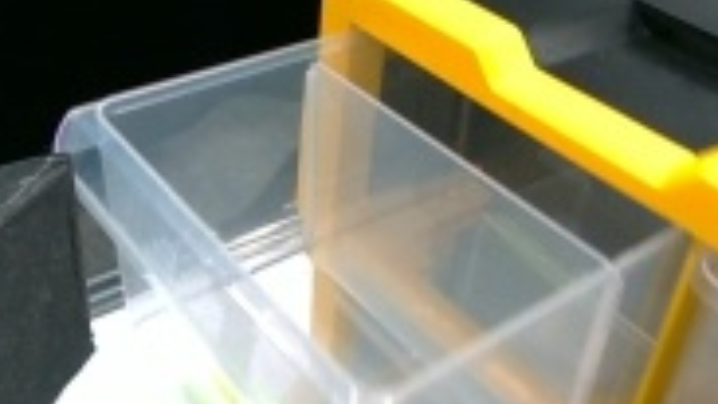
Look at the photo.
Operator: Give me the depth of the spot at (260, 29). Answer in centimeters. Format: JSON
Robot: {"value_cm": 169.9}
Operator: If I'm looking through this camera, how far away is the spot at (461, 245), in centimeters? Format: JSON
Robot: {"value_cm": 22.8}
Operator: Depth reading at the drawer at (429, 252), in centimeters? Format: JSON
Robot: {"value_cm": 24.2}
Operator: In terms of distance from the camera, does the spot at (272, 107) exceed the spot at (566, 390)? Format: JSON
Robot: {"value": true}
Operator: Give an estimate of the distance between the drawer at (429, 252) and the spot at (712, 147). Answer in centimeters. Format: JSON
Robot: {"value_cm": 8.2}
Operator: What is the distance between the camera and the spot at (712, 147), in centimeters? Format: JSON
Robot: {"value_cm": 19.9}
